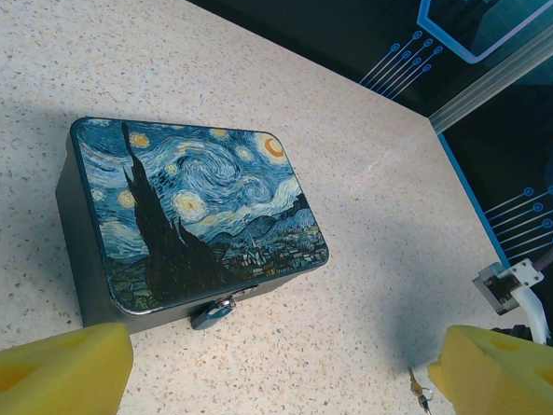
The small dark padlock near (213, 312) appears at a camera distance of 10.3 inches.
The starry-night tin near (192, 214) appears at a camera distance of 9.3 inches.
The spot at pixel (118, 156) appears at a camera distance of 8.9 inches.
The spot at pixel (86, 319) appears at a camera distance of 9.1 inches.
